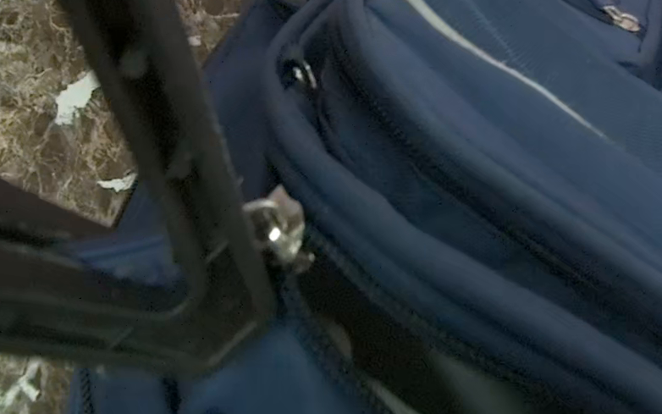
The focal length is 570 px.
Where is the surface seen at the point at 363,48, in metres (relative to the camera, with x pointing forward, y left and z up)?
(0.120, -0.007, 0.032)

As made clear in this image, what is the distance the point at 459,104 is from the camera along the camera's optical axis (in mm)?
116

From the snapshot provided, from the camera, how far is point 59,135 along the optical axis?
0.263m

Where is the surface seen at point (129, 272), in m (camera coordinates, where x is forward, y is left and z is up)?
(0.090, 0.028, -0.008)

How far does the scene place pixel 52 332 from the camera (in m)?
0.081

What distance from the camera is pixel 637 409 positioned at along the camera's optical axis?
3.73 inches

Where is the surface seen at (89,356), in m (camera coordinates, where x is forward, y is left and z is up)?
(0.086, 0.031, -0.017)

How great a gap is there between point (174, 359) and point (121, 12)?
52 millimetres

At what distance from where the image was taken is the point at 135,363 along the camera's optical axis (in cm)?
9.0

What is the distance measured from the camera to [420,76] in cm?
11.8

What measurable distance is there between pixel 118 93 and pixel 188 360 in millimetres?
45

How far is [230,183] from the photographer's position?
7.9 centimetres

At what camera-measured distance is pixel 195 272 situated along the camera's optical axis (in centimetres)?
8.4

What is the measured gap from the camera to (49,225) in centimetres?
8.9
